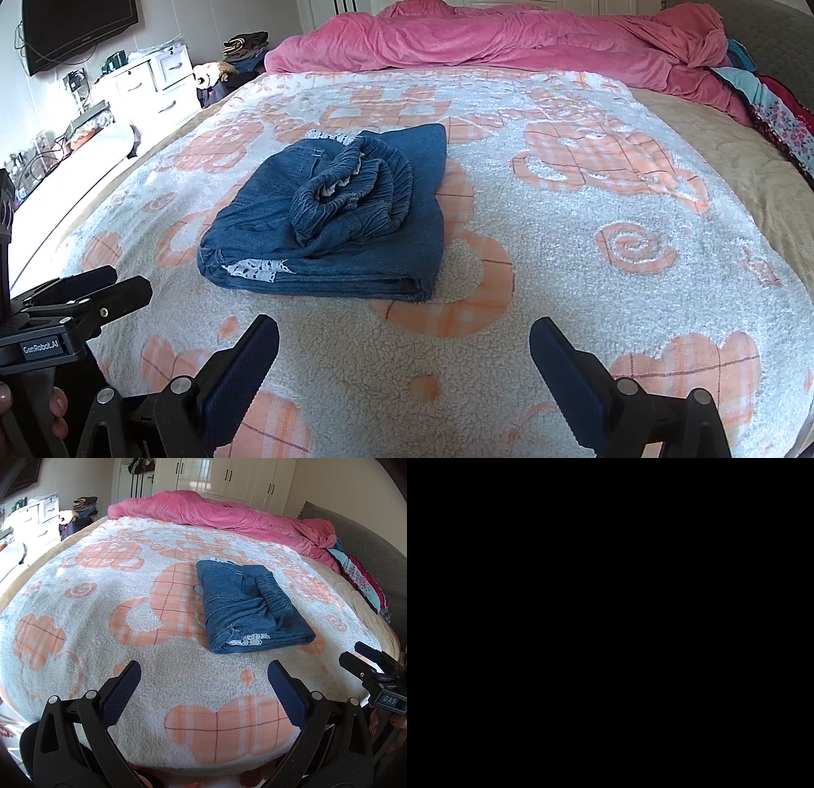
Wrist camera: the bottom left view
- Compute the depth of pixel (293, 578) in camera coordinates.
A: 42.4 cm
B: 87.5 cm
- A: 42.4 cm
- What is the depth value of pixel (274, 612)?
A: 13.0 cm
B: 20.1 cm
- B: 20.1 cm
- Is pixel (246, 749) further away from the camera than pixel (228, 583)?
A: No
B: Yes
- A: No
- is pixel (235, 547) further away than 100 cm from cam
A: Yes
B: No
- B: No
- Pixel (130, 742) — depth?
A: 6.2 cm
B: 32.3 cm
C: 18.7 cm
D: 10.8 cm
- D: 10.8 cm
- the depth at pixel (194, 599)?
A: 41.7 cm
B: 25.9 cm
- B: 25.9 cm
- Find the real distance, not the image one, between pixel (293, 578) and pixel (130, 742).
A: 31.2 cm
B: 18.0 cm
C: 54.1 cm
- C: 54.1 cm
